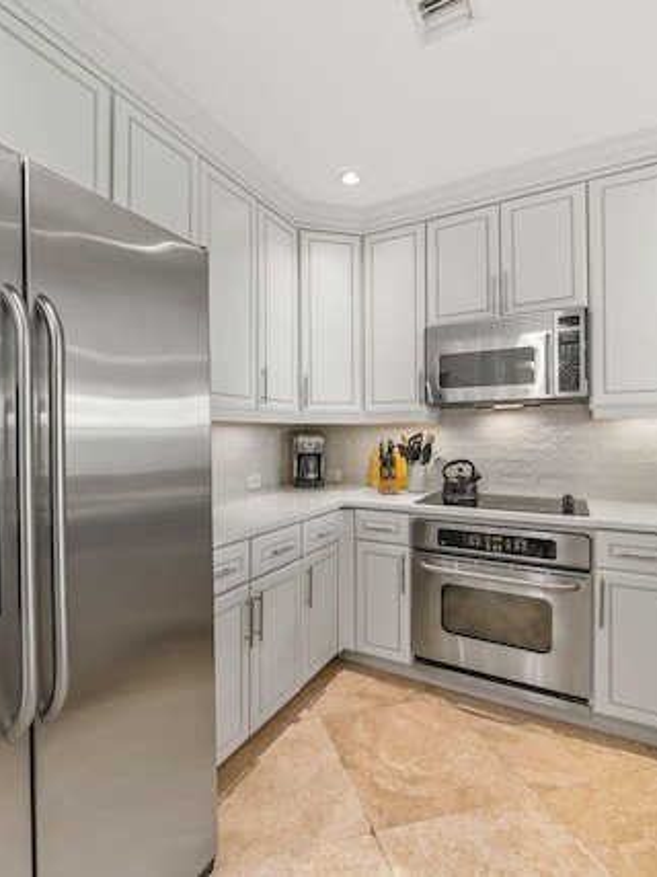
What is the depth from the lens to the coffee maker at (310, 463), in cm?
317.2
